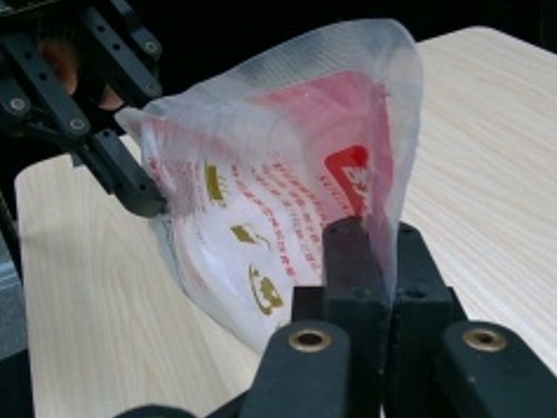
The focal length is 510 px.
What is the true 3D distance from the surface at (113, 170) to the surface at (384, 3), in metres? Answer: 1.433 m
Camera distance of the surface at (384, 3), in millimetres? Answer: 1476 mm
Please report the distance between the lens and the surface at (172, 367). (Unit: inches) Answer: 12.6 in
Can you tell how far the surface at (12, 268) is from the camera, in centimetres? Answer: 131.6 cm
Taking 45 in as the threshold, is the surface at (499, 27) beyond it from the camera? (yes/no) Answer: yes
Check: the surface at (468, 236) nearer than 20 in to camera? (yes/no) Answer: yes
